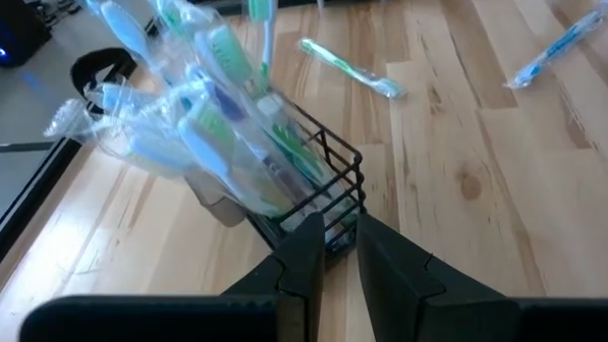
(1) What's the camera's distance to point column 271, row 184? Round it. Tell me briefly.
Solution: 19cm or so.
(2) Need depth of point column 282, row 228 from the camera. Round it. Tell me briefly.
Solution: Depth: 21cm.
(3) Depth reading at point column 219, row 267? Round it. Answer in a sentence.
Solution: The depth is 30cm.
(4) What's the range from the camera to point column 410, row 291? Round it. Answer in a sentence.
Solution: That's 6cm.
